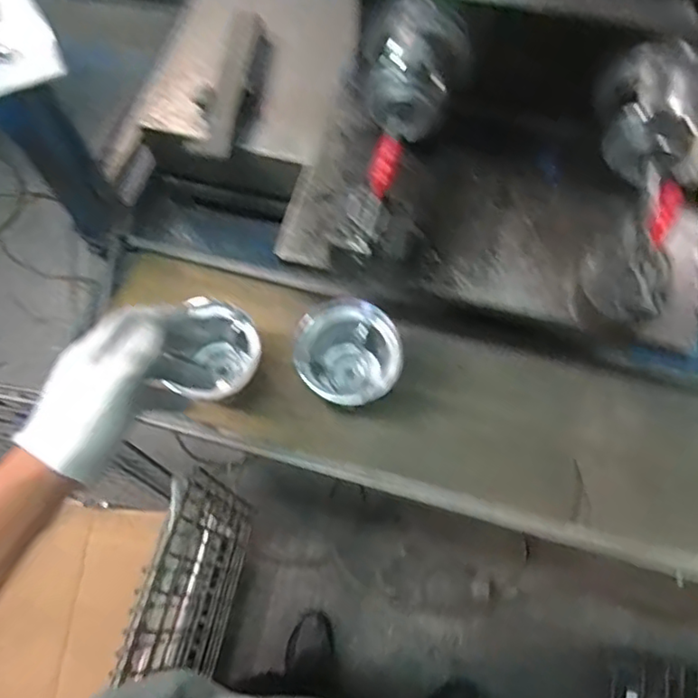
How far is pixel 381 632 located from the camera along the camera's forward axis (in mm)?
1252

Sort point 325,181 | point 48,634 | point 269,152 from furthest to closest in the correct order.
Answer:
1. point 48,634
2. point 269,152
3. point 325,181

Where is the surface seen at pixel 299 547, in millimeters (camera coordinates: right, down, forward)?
(-105, 425, 1298)

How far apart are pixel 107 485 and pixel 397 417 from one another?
842mm

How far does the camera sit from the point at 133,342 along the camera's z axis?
409mm

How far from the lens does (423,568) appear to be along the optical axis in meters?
1.279

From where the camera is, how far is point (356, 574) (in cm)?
128.7

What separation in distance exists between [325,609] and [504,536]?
15.86 inches

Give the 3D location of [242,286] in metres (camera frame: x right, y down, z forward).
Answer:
(-0.115, -0.068, 0.657)

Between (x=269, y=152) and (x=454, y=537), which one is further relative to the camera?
(x=454, y=537)

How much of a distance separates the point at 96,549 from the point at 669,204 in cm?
117.7

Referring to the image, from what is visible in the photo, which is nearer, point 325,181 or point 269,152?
point 325,181

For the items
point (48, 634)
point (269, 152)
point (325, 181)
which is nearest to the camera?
point (325, 181)

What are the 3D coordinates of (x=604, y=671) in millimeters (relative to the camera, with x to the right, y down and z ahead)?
(477, 601, 1132)

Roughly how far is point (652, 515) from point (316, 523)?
0.862 metres

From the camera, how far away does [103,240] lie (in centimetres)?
66.2

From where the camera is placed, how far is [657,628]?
111.5 cm

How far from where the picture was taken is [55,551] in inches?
47.25

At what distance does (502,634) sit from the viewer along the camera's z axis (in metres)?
1.218

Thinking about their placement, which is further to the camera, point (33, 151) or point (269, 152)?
point (269, 152)

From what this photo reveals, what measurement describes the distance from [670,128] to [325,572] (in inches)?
42.59

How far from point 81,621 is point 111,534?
16.1 centimetres

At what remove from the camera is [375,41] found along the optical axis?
51.3 centimetres
